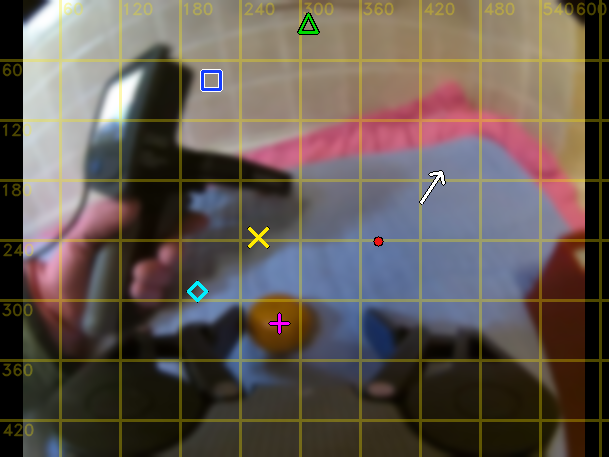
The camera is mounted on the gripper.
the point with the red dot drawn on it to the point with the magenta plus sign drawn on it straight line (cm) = 11.3
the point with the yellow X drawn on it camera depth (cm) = 22.6
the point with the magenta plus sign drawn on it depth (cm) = 13.0
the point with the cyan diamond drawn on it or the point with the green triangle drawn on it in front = point with the cyan diamond drawn on it
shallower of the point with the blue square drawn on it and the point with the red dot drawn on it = point with the red dot drawn on it
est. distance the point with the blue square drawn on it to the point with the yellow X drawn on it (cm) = 21.2
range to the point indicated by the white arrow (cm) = 26.4
